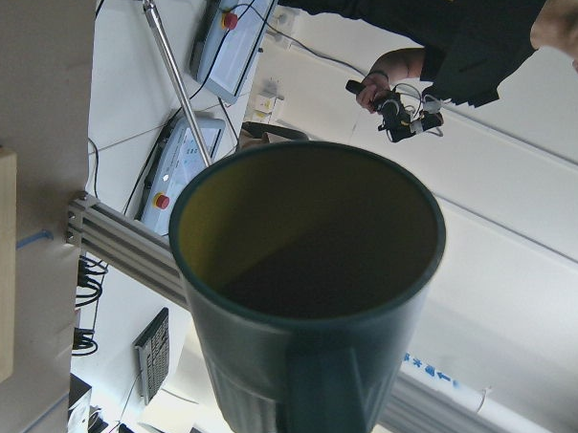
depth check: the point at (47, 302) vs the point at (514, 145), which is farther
point at (514, 145)
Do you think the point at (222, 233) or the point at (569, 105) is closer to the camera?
point at (222, 233)
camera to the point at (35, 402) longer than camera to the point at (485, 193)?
No
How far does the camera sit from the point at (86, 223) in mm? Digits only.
550
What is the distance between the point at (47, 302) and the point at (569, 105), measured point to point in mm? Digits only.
2150
